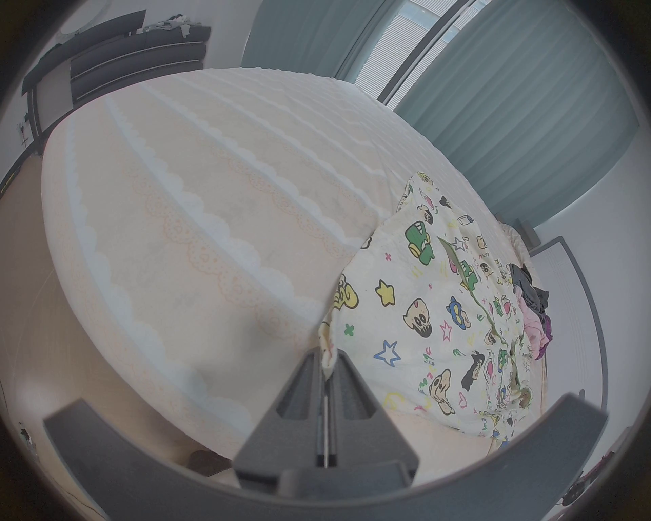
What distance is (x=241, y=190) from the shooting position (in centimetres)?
13.1

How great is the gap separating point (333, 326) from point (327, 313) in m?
0.018

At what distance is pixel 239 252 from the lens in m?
0.110

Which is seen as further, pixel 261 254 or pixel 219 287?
pixel 261 254

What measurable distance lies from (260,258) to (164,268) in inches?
2.44

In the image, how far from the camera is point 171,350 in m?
0.069

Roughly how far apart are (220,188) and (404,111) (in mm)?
1625

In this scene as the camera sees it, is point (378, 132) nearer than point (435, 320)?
No

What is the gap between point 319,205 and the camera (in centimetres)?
16.3

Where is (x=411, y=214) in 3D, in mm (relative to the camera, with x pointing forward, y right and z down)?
(214, 115, -60)

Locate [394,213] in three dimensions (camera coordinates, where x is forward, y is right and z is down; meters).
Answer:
(0.213, 0.090, -0.060)

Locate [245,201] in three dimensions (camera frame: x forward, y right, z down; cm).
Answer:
(12.9, -6.3, -4.7)

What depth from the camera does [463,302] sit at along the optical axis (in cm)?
20.1

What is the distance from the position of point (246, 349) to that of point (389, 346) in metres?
0.096

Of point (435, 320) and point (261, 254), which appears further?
point (435, 320)

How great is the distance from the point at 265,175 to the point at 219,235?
0.078 m

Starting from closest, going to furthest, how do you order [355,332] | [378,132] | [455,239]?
[355,332] → [455,239] → [378,132]

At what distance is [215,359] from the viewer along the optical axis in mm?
78

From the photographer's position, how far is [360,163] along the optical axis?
243mm

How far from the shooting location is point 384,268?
146 millimetres

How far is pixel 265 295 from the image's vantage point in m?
0.105

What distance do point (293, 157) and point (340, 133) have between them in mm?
161

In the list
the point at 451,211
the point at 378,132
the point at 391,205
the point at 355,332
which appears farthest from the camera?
the point at 378,132
